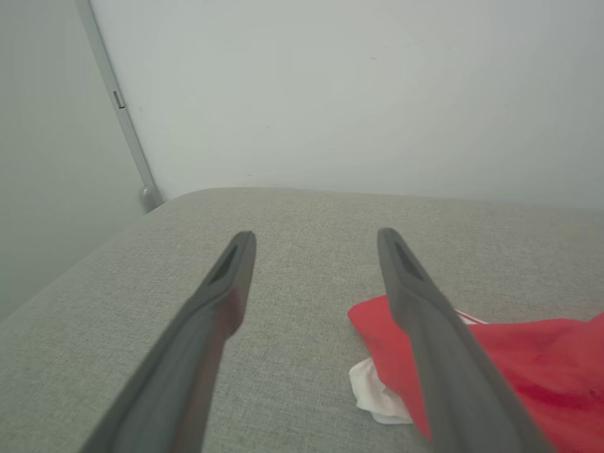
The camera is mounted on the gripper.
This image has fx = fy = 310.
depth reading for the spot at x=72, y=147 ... 0.615 m.
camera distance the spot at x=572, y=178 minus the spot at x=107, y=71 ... -0.177 m.
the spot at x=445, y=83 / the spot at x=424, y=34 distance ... 0.084 m.
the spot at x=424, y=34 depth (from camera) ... 0.453 m.
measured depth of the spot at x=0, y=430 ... 0.203 m.
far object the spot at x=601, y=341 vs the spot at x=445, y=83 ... The spot at x=445, y=83.
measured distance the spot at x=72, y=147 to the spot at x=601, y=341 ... 0.794 m.
